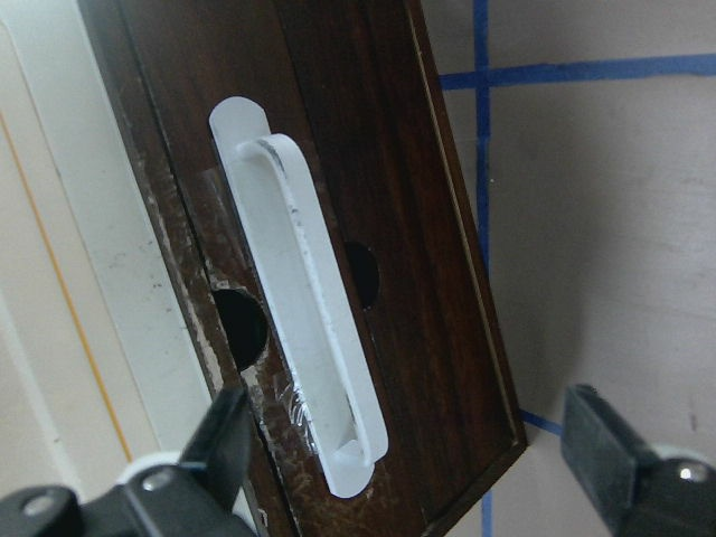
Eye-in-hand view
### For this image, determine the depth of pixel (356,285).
286 mm.

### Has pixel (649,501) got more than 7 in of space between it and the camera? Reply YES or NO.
NO.

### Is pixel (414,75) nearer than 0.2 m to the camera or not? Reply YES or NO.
NO.

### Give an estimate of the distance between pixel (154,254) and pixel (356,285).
107 mm.

